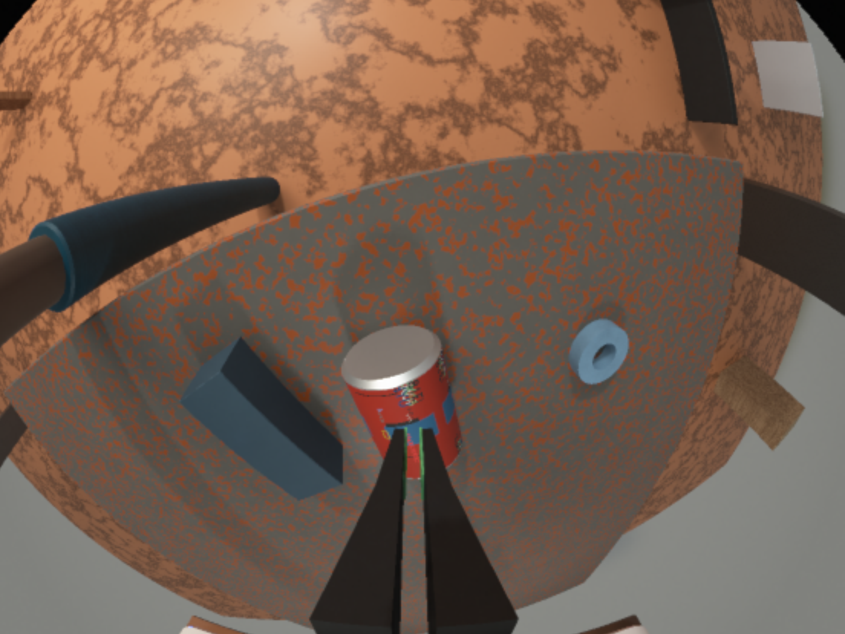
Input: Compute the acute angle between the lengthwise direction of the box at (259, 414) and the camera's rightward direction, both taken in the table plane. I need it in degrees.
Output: about 63 deg
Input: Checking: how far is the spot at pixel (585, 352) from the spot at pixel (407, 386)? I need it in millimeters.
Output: about 191 mm
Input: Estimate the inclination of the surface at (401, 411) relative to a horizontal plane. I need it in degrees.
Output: about 3 deg
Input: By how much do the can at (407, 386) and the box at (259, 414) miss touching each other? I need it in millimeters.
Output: about 45 mm
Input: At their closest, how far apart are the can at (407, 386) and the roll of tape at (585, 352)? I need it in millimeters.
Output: about 133 mm
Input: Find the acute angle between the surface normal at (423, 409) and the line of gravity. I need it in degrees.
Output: about 19 deg
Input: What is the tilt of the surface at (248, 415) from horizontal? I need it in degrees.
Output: about 1 deg
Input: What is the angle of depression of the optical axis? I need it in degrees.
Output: about 63 deg
